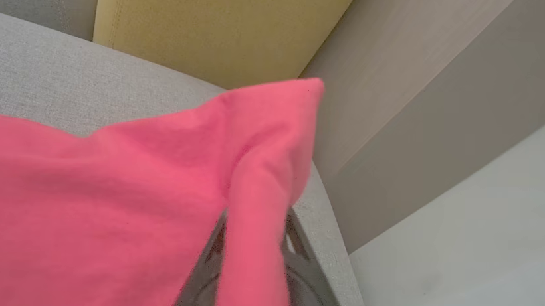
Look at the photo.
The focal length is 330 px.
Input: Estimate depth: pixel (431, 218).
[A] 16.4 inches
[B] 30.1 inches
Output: A
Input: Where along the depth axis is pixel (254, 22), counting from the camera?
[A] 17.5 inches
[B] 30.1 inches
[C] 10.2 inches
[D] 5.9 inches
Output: A
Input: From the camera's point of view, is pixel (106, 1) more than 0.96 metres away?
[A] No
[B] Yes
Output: A
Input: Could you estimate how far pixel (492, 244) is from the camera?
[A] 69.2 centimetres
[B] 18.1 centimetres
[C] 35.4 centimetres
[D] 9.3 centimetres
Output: C
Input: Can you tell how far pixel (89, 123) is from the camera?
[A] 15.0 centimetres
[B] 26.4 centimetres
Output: B
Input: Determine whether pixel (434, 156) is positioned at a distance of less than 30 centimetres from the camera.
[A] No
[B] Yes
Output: A
